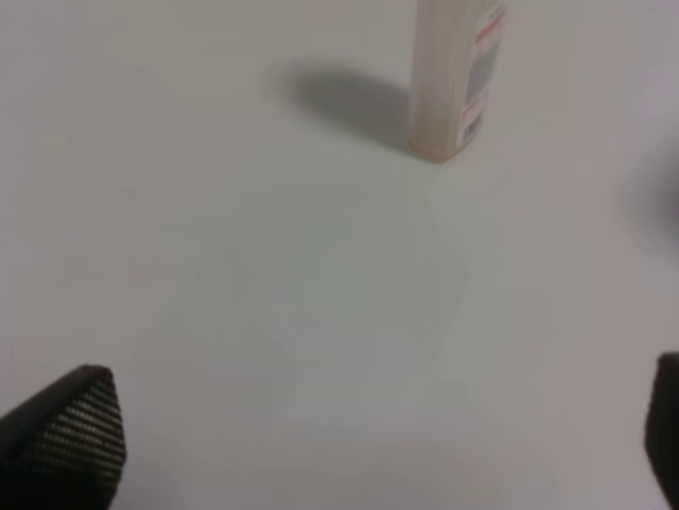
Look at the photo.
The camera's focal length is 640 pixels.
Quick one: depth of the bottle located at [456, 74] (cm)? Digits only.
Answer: 39.1
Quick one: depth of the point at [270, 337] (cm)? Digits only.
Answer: 35.6
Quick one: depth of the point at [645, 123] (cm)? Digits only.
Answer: 48.3
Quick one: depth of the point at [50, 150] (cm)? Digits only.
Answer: 44.9
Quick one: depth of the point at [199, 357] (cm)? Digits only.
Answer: 34.7
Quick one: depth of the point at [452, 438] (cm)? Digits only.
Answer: 32.1
